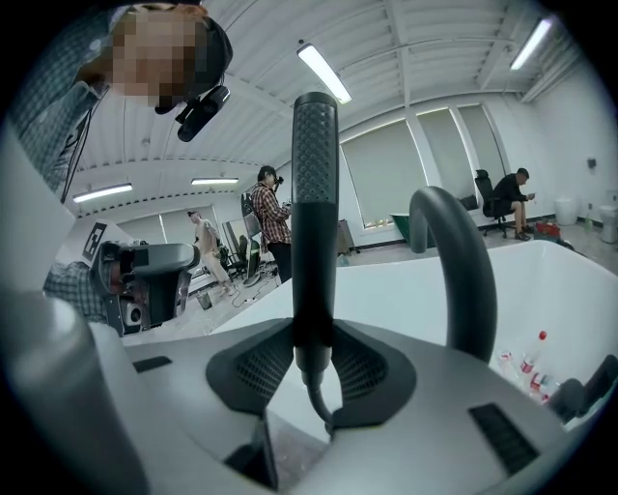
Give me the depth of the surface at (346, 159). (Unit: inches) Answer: 128.8 in
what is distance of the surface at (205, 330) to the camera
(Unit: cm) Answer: 170.6 cm
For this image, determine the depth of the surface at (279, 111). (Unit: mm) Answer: 1814 mm
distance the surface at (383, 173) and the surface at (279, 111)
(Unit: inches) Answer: 98.0 in
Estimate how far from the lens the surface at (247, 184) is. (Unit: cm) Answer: 462.7 cm
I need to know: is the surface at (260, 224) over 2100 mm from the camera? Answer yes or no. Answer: no
